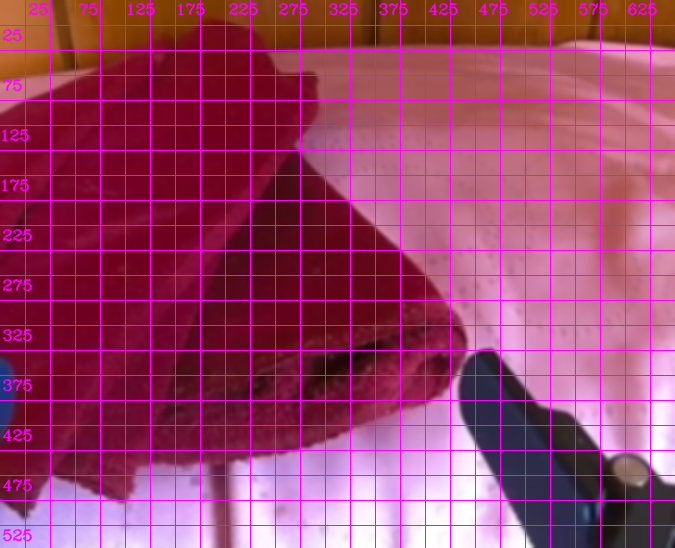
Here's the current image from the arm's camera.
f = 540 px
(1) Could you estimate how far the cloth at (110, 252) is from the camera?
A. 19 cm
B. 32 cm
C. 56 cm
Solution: A
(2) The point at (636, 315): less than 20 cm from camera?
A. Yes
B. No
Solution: B
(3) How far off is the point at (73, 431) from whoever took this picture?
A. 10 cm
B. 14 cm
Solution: B
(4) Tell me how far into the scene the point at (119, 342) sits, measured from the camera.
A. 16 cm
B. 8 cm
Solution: A
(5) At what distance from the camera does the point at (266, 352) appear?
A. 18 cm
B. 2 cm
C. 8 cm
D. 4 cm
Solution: A
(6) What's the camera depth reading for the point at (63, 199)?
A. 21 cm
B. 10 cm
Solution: A
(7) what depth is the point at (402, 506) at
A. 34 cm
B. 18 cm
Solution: B
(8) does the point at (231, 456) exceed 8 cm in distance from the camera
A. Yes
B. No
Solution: A
